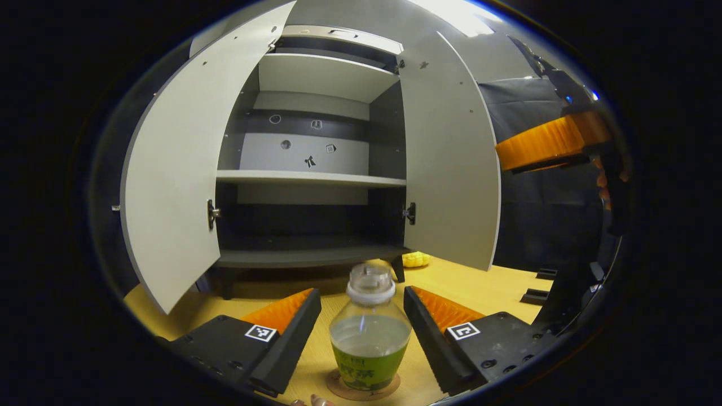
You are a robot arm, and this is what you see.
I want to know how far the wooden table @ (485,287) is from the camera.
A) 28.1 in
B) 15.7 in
B
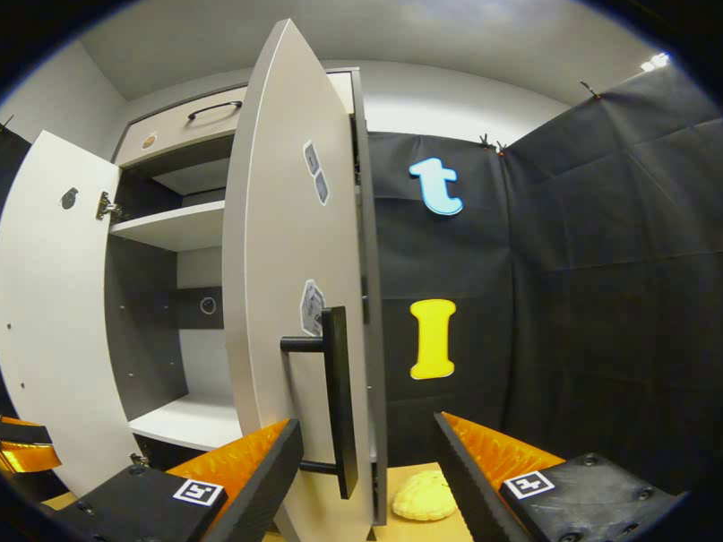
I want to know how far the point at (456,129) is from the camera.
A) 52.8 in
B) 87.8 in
A
